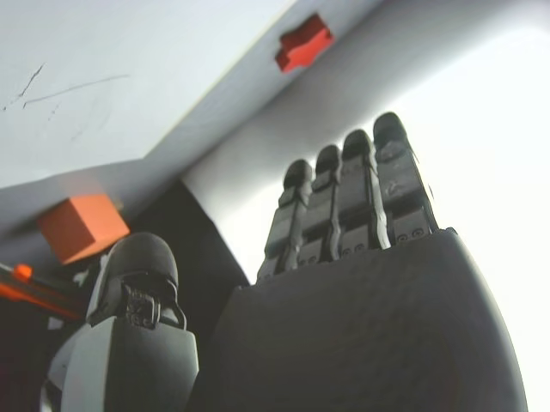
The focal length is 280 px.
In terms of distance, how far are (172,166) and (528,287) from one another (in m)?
0.526

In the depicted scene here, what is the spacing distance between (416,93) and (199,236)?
0.438 m

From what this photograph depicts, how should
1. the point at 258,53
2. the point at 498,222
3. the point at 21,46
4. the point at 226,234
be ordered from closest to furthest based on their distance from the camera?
the point at 21,46, the point at 258,53, the point at 498,222, the point at 226,234

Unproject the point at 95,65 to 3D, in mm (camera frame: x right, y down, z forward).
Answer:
(-111, -86, 155)

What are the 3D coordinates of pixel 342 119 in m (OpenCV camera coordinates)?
(0.065, -0.134, 0.379)

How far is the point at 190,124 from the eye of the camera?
31.3 centimetres

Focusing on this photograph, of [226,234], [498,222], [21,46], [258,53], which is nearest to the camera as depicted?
[21,46]

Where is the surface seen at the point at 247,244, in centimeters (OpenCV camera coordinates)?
(-8.3, 4.4, 50.0)

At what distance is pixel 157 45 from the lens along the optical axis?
0.554 ft

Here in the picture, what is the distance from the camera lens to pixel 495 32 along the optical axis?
286 mm

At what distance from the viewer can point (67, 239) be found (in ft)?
1.068

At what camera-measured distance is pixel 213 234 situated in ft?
1.777

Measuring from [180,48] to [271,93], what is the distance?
0.698ft

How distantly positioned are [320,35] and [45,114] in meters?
0.225

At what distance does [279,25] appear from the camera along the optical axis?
23.3 cm

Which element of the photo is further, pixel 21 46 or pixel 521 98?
pixel 521 98

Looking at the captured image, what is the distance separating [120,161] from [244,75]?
0.159 meters

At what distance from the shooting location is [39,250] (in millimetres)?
421

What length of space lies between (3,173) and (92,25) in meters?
0.144

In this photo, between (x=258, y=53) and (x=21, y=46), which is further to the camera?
(x=258, y=53)

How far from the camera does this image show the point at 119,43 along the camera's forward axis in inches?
5.91

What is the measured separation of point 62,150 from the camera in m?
0.215
